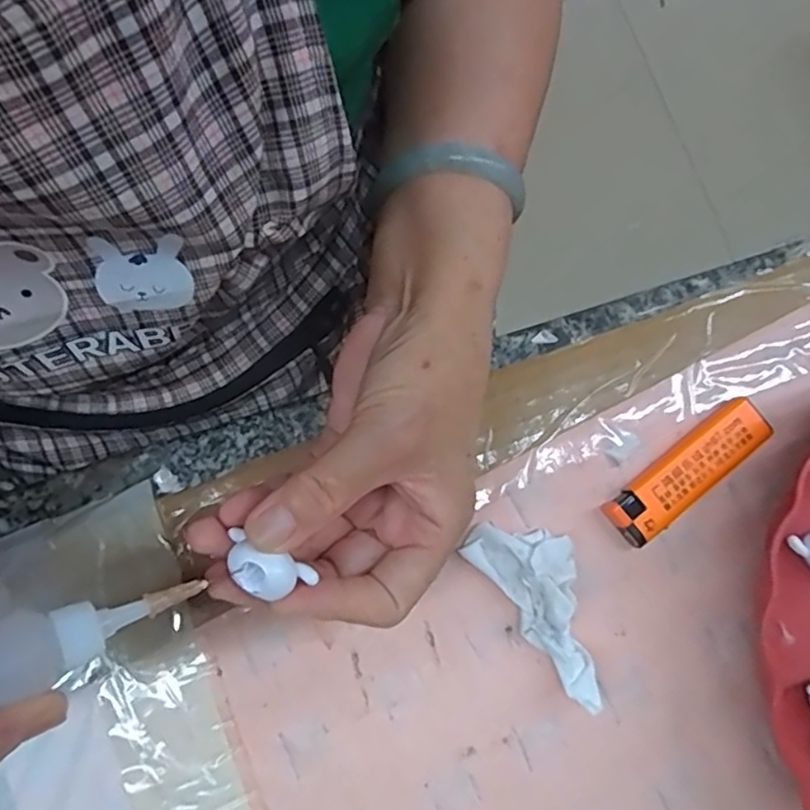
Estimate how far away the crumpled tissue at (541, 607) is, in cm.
27.1
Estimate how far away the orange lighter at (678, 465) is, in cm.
28.5
